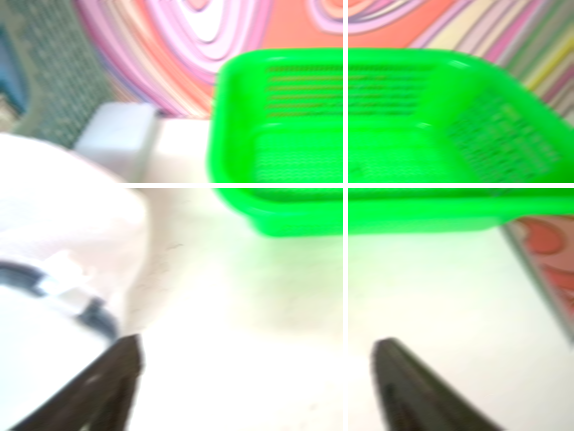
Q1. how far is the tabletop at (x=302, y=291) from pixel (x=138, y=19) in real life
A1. 41.2cm

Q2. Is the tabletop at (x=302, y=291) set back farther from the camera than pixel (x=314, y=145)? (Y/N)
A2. N

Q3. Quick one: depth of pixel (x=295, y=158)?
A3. 36.9cm

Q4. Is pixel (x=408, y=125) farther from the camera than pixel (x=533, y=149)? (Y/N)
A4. Y

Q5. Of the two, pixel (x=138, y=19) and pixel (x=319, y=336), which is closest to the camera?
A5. Pixel (x=319, y=336)

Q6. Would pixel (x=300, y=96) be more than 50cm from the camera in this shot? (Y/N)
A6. N

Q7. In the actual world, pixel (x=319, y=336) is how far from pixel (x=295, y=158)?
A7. 23.1cm

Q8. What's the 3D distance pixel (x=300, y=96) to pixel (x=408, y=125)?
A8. 19.2cm

